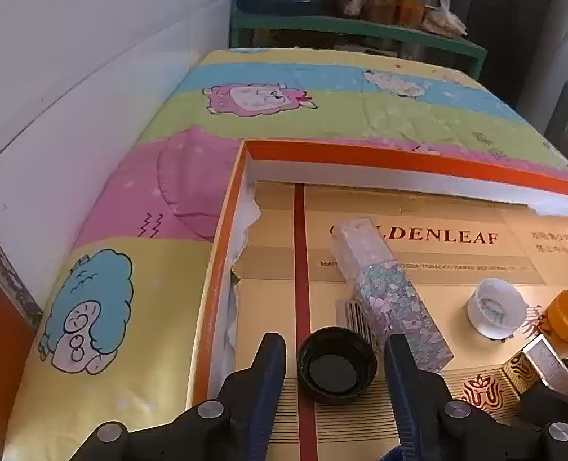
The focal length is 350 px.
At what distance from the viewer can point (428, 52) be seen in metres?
2.058

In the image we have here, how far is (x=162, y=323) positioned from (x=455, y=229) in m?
0.178

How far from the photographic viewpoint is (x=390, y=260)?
14.9 centimetres

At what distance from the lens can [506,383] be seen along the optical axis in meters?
0.122

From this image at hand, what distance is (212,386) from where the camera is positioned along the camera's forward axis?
0.113m

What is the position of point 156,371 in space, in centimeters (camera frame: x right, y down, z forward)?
(-5.6, 5.8, 13.2)

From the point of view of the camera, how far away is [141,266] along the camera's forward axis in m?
0.175

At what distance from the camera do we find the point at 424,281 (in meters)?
0.165

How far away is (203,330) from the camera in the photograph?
11.3 cm

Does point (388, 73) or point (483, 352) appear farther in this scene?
point (388, 73)

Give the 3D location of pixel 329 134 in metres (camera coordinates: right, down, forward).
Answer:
(0.039, -0.084, 0.296)

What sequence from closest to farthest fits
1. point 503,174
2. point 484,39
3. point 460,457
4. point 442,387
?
point 460,457, point 442,387, point 503,174, point 484,39

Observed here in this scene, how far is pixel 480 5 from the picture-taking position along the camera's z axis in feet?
4.805

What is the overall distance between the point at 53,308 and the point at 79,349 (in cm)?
3.6

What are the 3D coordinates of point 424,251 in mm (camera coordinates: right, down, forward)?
(78, 12, 184)

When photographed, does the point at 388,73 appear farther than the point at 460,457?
Yes

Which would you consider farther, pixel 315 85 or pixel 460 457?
pixel 315 85

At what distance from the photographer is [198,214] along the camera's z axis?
207mm

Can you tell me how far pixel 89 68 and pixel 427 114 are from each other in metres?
0.342

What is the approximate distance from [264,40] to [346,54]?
4.104 feet

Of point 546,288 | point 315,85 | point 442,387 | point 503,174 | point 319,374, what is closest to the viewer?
point 442,387

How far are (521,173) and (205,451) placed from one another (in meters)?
0.260

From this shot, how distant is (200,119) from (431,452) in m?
0.314
